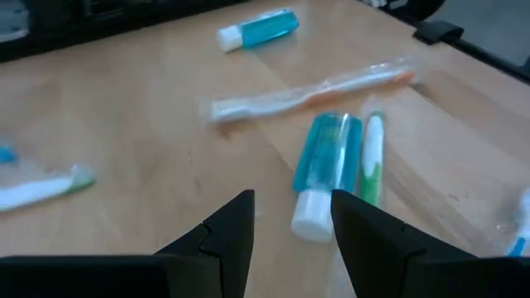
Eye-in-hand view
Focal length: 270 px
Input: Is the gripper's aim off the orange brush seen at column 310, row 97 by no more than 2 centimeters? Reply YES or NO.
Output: NO
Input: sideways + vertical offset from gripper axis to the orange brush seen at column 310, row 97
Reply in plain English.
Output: The sideways and vertical offset from the gripper's axis to the orange brush seen at column 310, row 97 is 2.6 centimeters to the right and 2.2 centimeters up.
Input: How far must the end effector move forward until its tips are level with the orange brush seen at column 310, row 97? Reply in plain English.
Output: The gripper's remaining advance to be level with the orange brush seen at column 310, row 97 is 13.0 centimeters.
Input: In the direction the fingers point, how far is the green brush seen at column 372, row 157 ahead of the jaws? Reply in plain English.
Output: Depth-wise, along the approach, the green brush seen at column 372, row 157 lies in front of the fingers by 7.0 centimeters.
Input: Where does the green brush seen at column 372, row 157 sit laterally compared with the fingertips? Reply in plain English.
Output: The left-right offset of the green brush seen at column 372, row 157 with respect to the end effector is 6.0 centimeters to the right.
